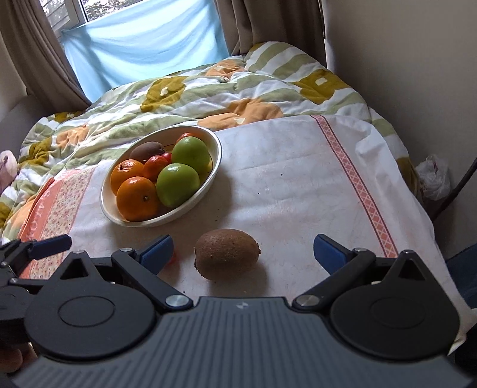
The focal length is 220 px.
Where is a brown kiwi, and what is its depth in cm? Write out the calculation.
Pixel: (226, 253)
Edges: (195, 255), (259, 253)
Span in the image = √((259 - 195)² + (255 - 253)²) = 64 px
Real span ≈ 6.0 cm
Distance from the camera = focal length · real span / span in the image = 220 · 6.0 / 64 = 20.6 cm
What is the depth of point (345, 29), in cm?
84.3
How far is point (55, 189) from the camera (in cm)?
38.7
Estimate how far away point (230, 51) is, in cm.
119.7
